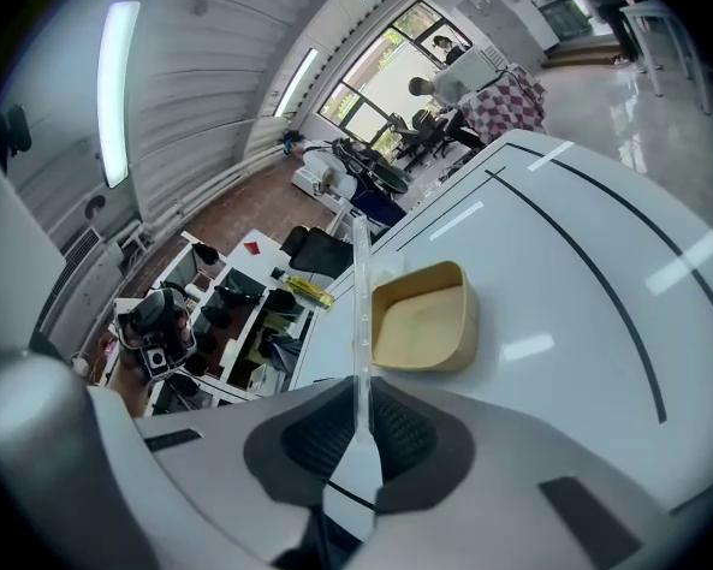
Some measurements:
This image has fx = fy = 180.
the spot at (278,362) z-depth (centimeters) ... 117.0
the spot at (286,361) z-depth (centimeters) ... 116.0
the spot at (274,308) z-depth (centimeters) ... 186.3
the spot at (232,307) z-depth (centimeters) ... 144.0
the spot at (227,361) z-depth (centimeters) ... 126.8
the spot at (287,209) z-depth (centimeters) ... 321.1
